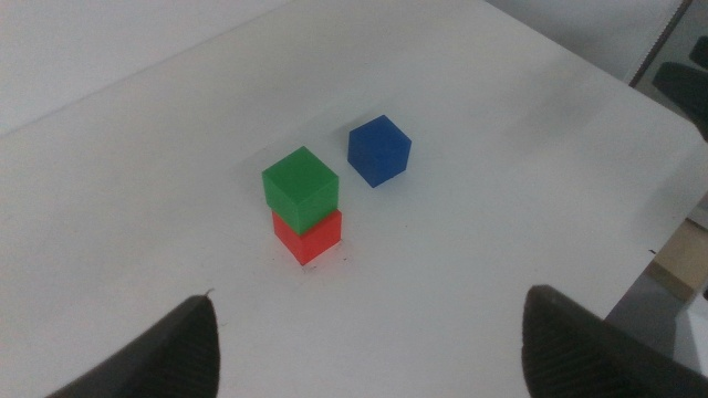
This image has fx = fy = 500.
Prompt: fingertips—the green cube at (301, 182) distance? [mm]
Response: 331 mm

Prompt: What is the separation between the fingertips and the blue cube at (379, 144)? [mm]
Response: 427 mm

